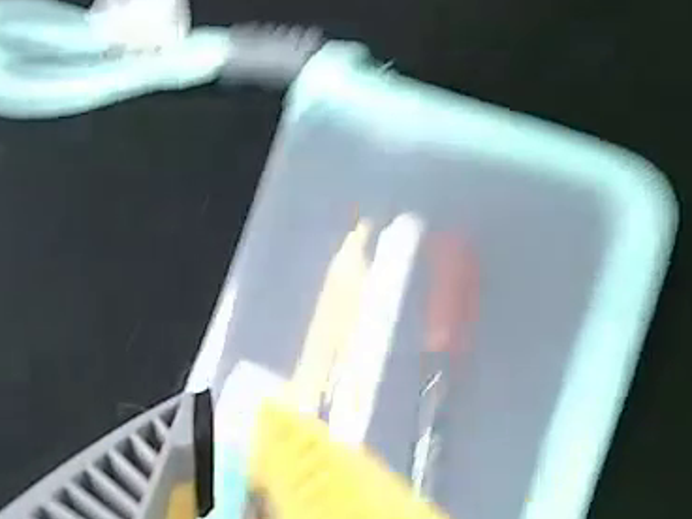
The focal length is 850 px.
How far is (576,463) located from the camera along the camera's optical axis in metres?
0.269

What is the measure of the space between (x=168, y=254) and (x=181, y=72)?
6.7cm

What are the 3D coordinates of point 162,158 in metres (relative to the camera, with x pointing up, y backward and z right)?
(0.036, -0.298, -0.065)

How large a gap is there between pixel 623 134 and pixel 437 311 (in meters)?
0.085

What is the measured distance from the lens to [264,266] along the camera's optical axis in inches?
11.21

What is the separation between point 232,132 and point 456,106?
77 mm

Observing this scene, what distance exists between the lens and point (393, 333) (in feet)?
0.913

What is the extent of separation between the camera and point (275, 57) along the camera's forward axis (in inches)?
11.93

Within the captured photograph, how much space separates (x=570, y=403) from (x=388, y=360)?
57 mm

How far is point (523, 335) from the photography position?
0.278 meters

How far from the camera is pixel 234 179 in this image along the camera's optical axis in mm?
295

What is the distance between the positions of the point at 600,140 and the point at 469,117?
43mm

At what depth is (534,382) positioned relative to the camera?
0.275 m

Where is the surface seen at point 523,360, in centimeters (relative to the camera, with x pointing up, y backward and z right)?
(-3.2, -27.6, 5.5)

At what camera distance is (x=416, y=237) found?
0.284 m

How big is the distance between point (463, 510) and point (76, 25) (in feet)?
0.712

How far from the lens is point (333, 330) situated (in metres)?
0.279

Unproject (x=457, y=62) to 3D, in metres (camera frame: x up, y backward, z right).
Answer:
(0.067, -0.301, 0.038)
